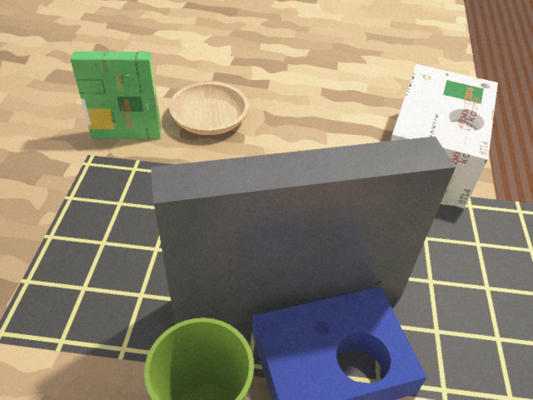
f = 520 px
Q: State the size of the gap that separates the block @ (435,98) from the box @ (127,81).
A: Approx. 249 mm.
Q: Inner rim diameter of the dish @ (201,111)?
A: Approx. 84 mm.
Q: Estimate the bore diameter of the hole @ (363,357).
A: Approx. 41 mm.
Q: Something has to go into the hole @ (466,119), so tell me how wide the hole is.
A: Approx. 36 mm.
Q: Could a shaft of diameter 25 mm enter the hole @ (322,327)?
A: No.
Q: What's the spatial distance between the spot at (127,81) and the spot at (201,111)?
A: Approx. 111 mm.
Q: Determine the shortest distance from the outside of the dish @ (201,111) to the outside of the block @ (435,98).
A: Approx. 167 mm.
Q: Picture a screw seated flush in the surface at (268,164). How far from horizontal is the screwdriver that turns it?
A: Approx. 90°.
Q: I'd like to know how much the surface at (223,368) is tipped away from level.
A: Approx. 82°.
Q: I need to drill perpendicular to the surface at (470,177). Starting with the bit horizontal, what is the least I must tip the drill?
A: Approx. 0°.
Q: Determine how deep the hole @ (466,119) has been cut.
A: Approx. 15 mm.
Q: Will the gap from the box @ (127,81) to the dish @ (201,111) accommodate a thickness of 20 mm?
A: No.
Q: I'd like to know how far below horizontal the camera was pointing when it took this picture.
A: Approx. 47°.
